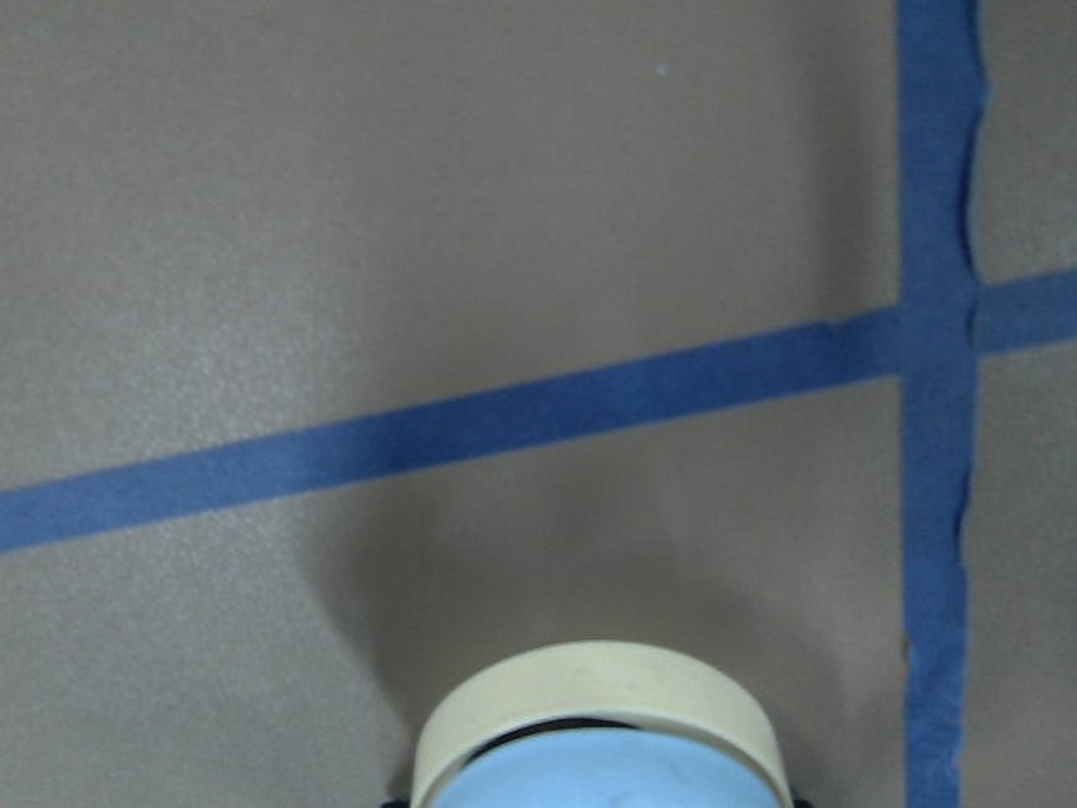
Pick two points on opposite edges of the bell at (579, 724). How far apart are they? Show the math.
Physical size ≈ 5.7 cm
Endpoints: (426, 724), (769, 724)
Size in the image = 769 - 426 = 343 px
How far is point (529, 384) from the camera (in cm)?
12.0
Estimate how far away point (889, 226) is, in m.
0.109
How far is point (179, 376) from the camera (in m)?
0.119
